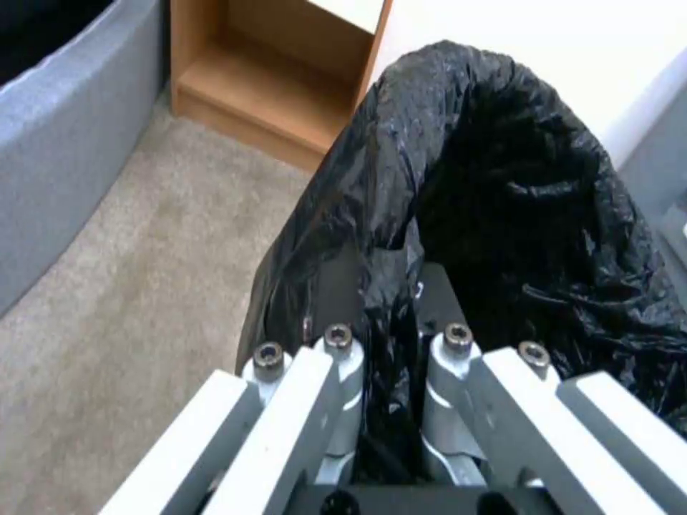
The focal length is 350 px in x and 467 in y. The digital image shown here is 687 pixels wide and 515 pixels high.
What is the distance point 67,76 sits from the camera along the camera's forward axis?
46.2 centimetres

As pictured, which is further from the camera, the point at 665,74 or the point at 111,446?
the point at 665,74

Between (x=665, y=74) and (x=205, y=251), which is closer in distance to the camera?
(x=205, y=251)

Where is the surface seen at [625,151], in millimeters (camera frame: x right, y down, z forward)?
(851, -238, 1054)

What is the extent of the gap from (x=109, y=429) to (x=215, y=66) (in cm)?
62.7

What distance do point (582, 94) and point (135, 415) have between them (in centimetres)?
118.8

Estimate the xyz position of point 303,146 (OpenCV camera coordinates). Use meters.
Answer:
(-0.092, -0.187, 0.791)

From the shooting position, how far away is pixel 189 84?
2.438 feet

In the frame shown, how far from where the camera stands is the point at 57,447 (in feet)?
1.297

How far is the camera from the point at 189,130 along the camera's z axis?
30.09 inches

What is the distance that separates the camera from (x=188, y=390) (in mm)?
476

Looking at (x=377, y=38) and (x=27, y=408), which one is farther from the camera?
(x=377, y=38)

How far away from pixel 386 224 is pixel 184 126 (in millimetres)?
774

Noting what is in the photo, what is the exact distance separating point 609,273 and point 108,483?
50.7cm

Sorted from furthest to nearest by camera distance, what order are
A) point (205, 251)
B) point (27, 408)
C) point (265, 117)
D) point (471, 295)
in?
point (265, 117) → point (205, 251) → point (27, 408) → point (471, 295)

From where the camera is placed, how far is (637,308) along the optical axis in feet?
0.731

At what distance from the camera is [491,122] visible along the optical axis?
19.1 centimetres

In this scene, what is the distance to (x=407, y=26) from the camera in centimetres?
94.0

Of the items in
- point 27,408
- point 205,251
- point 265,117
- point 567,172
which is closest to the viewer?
point 567,172

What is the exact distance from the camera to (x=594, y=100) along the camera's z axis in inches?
38.88

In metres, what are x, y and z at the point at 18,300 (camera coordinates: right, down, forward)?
(-0.434, 0.044, 0.463)

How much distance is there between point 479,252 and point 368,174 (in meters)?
0.169

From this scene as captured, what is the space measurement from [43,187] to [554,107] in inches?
22.27
